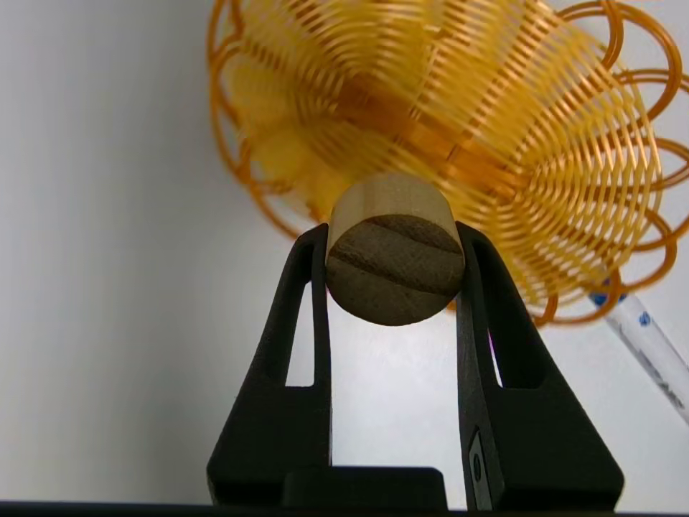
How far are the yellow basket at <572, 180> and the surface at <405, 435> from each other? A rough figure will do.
14 centimeters
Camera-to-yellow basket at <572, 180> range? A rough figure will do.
18 centimeters
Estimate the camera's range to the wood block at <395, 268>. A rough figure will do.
10 centimeters
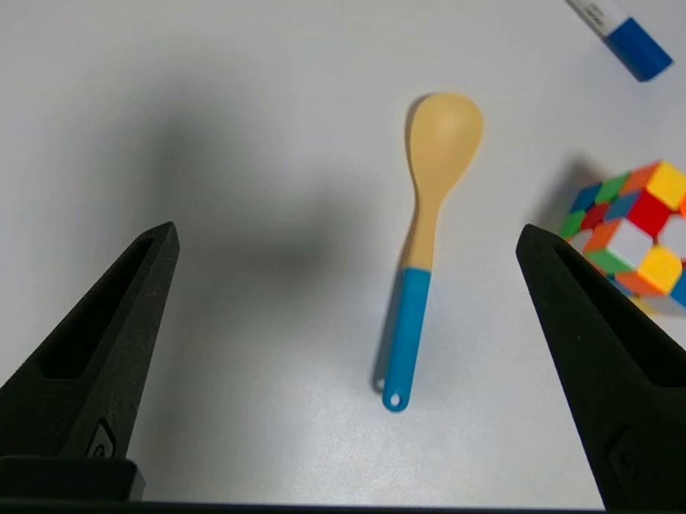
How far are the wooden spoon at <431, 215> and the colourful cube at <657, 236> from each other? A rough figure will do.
11 centimeters
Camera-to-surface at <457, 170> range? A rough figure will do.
27 centimeters
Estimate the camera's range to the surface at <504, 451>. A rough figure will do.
27 centimeters
